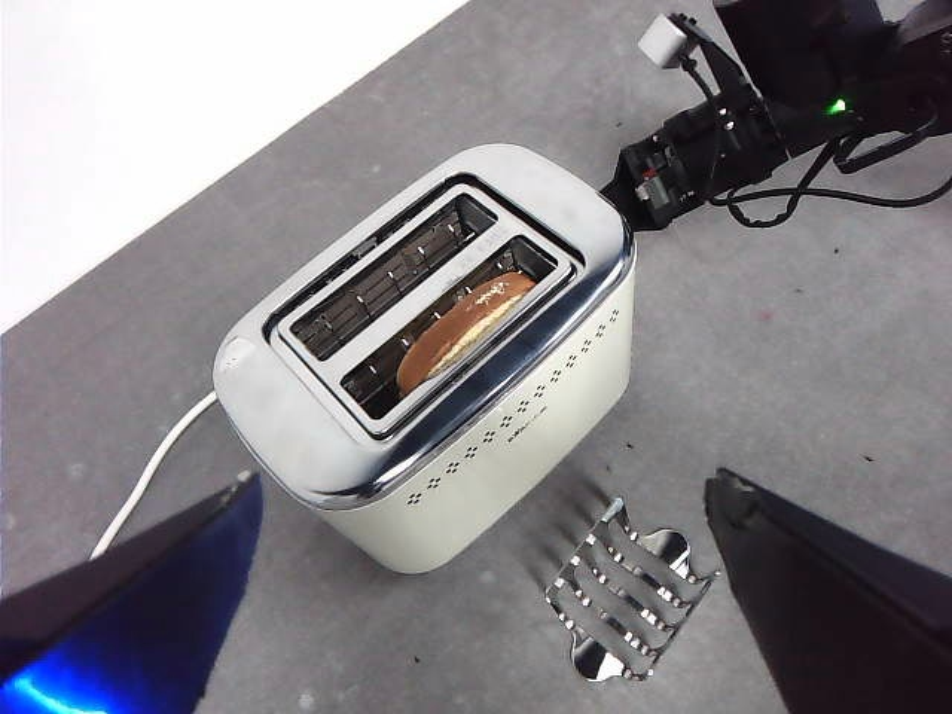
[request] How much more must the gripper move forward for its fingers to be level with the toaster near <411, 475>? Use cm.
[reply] 19.0 cm.
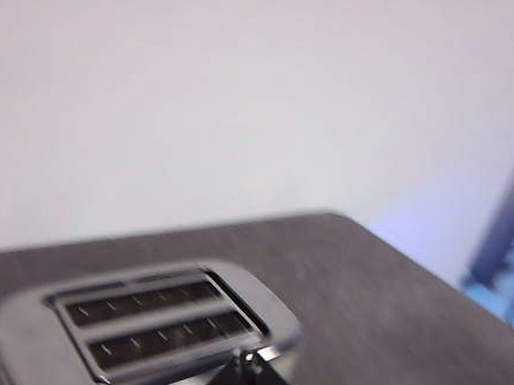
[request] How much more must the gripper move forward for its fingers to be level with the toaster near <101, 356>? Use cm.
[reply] 23.3 cm.
